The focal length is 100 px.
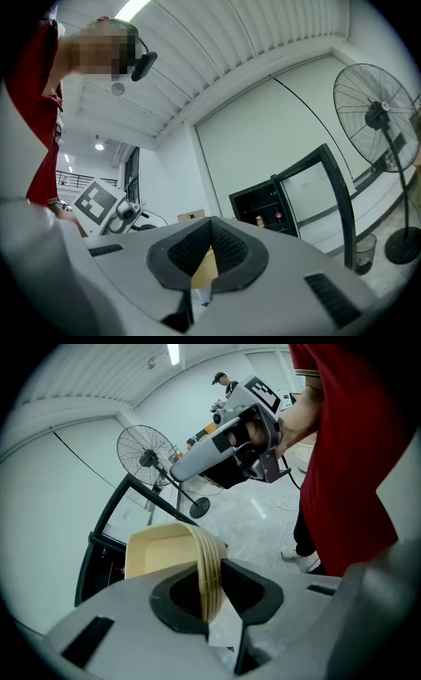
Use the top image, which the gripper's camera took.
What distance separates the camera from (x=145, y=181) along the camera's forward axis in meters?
2.554

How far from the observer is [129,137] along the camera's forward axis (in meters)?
1.929

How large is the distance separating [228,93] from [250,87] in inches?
17.12

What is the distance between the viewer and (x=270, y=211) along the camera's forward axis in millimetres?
780

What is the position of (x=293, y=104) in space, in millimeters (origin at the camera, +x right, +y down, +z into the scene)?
(1213, -937, 1069)

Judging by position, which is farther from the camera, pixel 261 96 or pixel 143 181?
pixel 143 181

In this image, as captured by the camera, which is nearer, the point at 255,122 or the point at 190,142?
the point at 255,122

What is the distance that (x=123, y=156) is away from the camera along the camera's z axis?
15.387 ft

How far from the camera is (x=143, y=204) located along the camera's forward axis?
2.479 meters

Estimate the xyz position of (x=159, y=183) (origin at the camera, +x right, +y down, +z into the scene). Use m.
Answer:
(-1.160, 0.371, 2.129)

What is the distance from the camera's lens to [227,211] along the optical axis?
1.393 meters

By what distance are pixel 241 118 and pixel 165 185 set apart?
1.927 metres

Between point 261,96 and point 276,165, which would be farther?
point 261,96

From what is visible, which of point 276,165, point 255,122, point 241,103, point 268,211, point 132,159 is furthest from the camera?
point 132,159

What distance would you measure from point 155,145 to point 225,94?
6.942 ft

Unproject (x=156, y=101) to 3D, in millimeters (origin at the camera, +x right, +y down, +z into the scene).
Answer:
(-1075, -1317, 1629)

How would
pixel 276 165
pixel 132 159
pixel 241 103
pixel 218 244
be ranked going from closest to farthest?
pixel 218 244
pixel 276 165
pixel 241 103
pixel 132 159

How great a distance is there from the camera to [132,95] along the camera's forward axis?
4.281 ft

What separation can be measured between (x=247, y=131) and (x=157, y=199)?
231.0 cm

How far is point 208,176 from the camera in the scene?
1.638 meters

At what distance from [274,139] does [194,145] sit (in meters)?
1.278

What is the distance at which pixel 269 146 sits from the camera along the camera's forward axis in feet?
3.963

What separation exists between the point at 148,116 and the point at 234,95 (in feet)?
6.020
